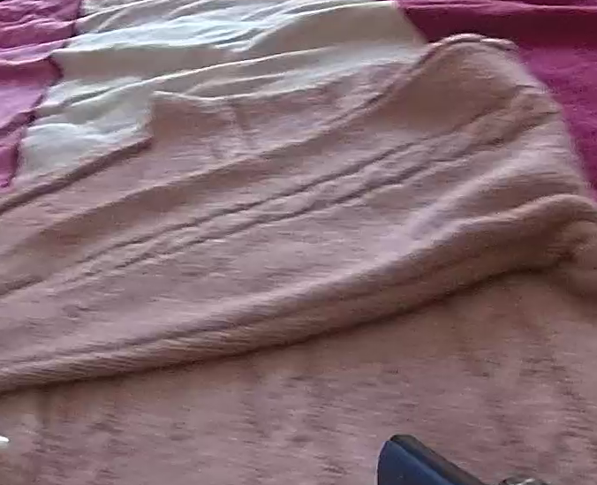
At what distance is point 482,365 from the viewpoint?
18.5 centimetres

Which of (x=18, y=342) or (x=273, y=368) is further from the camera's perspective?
(x=18, y=342)

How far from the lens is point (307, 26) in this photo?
437 millimetres

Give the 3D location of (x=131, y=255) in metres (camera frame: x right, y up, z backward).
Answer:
(-0.070, -0.005, -0.272)

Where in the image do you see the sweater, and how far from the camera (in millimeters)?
(257, 283), 238 millimeters

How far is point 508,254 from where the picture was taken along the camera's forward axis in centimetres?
21.0

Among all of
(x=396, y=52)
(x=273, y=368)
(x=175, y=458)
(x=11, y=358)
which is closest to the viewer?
(x=175, y=458)

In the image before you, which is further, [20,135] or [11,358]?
[20,135]

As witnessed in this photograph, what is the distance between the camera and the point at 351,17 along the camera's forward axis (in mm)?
428

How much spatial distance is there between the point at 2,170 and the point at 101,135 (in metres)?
0.084

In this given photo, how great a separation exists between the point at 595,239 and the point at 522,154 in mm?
57

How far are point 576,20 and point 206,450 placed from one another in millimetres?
307

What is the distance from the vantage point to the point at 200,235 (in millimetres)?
271

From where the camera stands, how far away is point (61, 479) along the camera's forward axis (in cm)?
19.0

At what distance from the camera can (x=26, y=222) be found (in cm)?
34.8

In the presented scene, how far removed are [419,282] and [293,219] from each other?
7.1 cm

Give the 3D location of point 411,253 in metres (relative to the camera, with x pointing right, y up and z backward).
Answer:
(0.037, -0.003, -0.214)

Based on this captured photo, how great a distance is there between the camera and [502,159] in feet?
0.824
